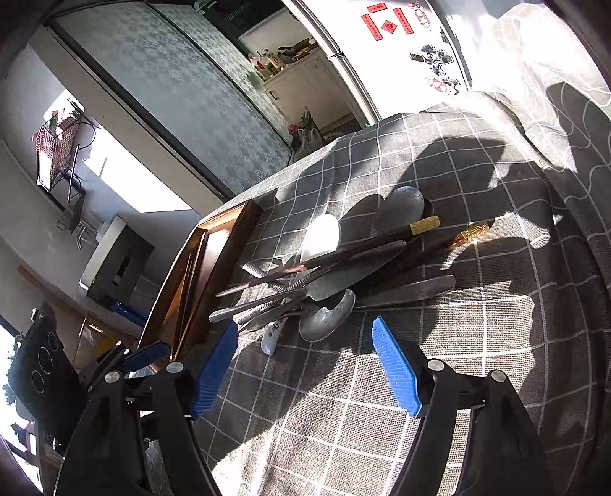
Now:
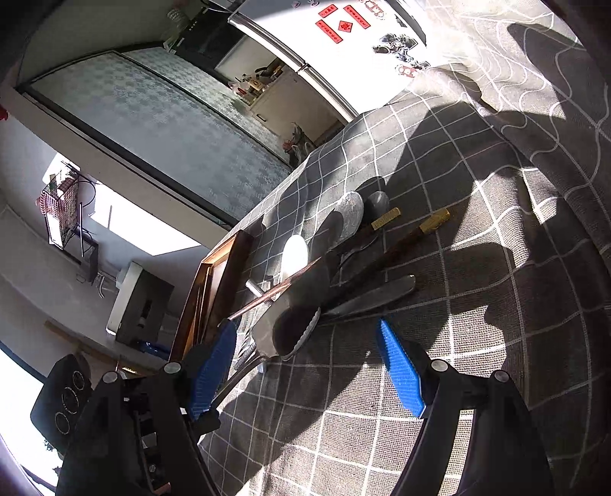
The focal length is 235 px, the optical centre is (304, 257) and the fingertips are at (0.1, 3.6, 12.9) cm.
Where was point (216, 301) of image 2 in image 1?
[216, 269]
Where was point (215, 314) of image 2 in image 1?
[213, 284]
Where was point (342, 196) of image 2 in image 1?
[378, 187]
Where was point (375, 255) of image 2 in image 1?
[413, 251]
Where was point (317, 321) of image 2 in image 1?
[349, 306]
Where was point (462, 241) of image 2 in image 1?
[498, 253]
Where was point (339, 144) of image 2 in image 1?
[374, 136]
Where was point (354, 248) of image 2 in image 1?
[395, 240]
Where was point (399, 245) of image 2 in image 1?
[438, 247]
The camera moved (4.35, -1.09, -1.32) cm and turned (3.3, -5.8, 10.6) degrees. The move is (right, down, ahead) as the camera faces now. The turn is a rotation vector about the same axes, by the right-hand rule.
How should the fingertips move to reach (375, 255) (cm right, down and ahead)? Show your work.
Match in image 1: (413, 251)
Lens distortion: too large to triangulate
Depth by eye ≈ 16.8 cm
Right of the camera = (x - centre x) × depth / focal length = (375 - 304) × 16.8 / 235 = 5.1 cm
Down from the camera = (y - centre y) × depth / focal length = (255 - 257) × 16.8 / 235 = -0.1 cm
Offset = (right, down, depth) - fingertips = (5.1, -0.1, 16.8) - (0.1, 3.6, 12.9) = (5.0, -3.7, 3.9) cm
Between the fingers? no
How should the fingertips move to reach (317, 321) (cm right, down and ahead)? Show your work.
Match in image 1: (349, 306)
Lens distortion: small
Corrected for the turn = (349, 306) rotated by (-3.3, 5.8, -10.6) degrees = (385, 310)
Parallax in x = 385 - 317 = 68 px
Pixels from centre = 385 - 304 = 81 px
Depth = (focal length × move right - pixels from centre × move ahead) / parallax = (235 × 4.35 - 81 × (-1.32)) / 68 = (1022.25 - (-106.92)) / 68 = 1129.17 / 68 = 16.6 cm
Right of the camera ≈ 0.9 cm
Down from the camera ≈ 4.7 cm
Offset = (right, down, depth) - fingertips = (0.9, 4.7, 16.6) - (0.1, 3.6, 12.9) = (0.8, 1.1, 3.7) cm
Between the fingers? no
